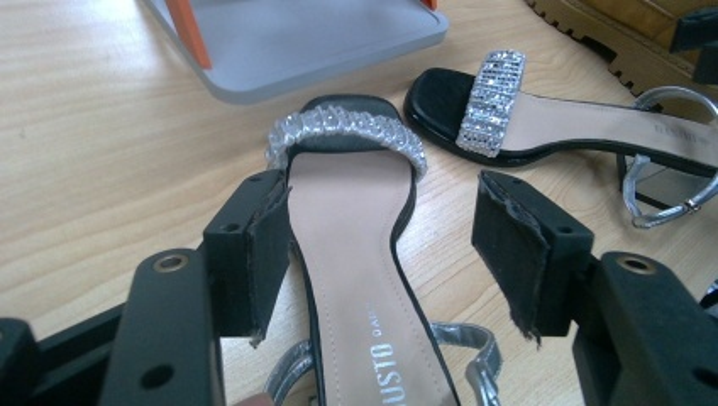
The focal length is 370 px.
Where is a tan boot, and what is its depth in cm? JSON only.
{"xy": [632, 26], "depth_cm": 36.8}
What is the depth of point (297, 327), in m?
0.19
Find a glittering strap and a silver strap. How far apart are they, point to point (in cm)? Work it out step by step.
Glittering strap: at (497, 83), depth ≈ 26.2 cm
Silver strap: at (671, 92), depth ≈ 31.6 cm
Gap across the image ≈ 17.2 cm
Depth gap = 31.6 − 26.2 = 5.4 cm
Straight-line distance = √(gap across the image² + depth gap²) = √(17.2² + 5.4²) = 18.0 cm
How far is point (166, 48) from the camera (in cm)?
27.3
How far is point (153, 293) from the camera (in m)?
0.07
